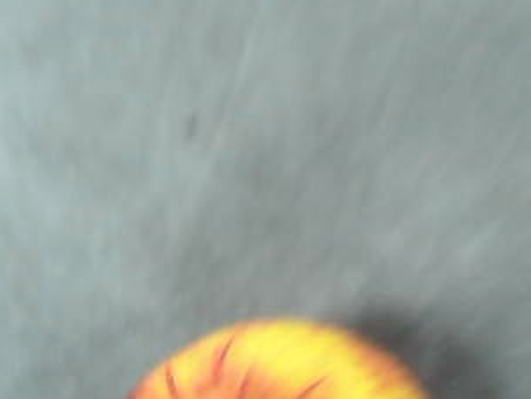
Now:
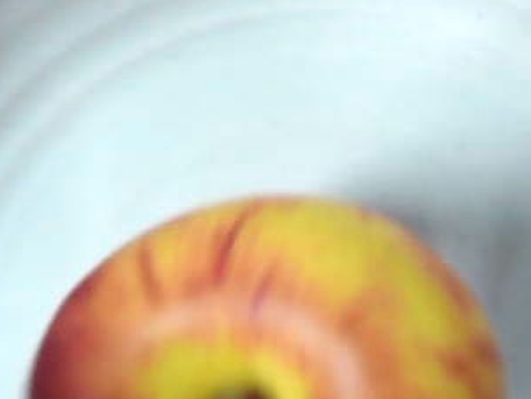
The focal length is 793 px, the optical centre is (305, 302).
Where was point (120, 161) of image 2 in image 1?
out of view
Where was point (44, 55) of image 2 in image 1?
out of view
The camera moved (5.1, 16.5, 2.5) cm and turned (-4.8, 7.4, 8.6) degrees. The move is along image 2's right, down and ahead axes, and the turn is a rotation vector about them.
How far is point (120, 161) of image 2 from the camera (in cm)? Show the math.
Match in image 1: out of view, so can't triangulate
Depth ≈ 17.3 cm
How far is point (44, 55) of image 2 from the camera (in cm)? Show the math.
Match in image 1: out of view, so can't triangulate
Depth ≈ 17.5 cm
